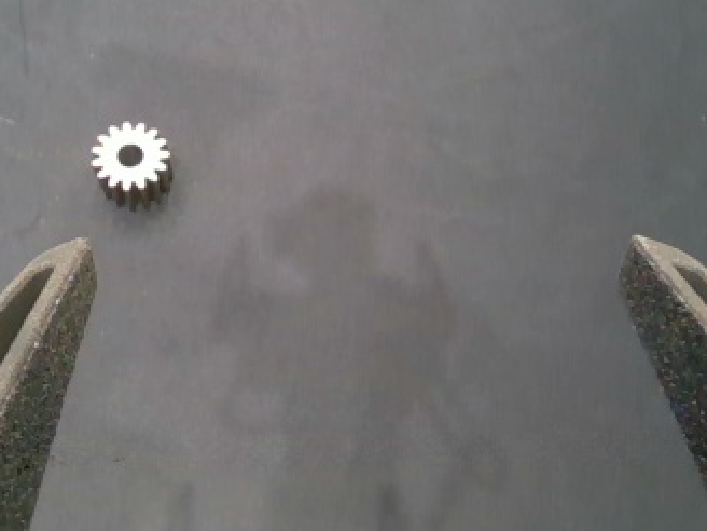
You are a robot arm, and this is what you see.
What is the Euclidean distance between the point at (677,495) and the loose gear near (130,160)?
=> 0.351 metres
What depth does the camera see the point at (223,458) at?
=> 0.355 metres or so.
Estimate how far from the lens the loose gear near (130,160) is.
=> 0.390 metres from the camera.
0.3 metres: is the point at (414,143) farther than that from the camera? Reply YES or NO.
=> YES
